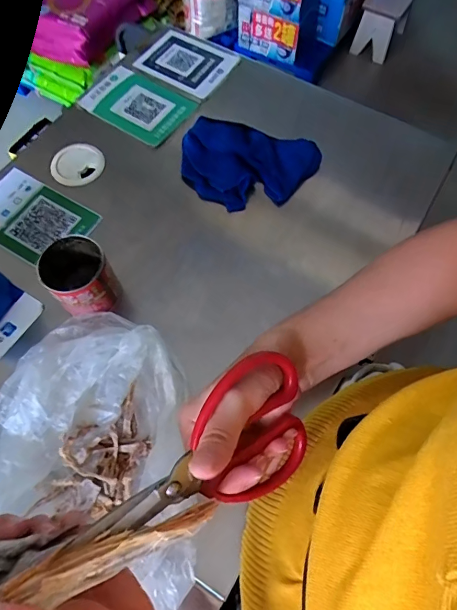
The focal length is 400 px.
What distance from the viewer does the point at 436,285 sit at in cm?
30.4

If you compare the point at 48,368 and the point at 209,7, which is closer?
the point at 48,368

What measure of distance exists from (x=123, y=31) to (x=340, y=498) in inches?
31.65

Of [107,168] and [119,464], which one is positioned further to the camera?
[107,168]

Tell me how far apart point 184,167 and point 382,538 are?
0.461 metres

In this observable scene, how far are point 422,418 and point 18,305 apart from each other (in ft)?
1.362

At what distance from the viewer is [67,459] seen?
0.351 m

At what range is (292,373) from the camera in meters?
0.275

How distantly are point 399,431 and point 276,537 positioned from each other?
0.119 m

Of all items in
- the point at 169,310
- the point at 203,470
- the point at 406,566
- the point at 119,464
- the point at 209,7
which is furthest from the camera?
the point at 209,7

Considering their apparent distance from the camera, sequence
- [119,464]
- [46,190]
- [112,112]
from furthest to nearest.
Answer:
[112,112] → [46,190] → [119,464]

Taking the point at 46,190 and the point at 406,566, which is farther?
the point at 46,190

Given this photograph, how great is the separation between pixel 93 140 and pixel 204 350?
33.0cm

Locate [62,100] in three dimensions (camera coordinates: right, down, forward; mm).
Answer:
(-665, -818, 1604)

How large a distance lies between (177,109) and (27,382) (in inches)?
16.68

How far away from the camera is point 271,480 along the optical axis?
277 mm

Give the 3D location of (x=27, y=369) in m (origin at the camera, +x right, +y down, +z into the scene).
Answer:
(-0.184, 0.059, 0.367)

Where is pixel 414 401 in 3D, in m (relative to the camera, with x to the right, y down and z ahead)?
(0.118, 0.061, 0.254)

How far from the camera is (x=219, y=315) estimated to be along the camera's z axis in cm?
44.6

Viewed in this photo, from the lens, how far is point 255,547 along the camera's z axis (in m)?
0.302

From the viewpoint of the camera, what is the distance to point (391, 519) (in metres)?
0.186

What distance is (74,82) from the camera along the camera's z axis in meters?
1.522

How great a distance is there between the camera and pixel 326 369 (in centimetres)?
30.7
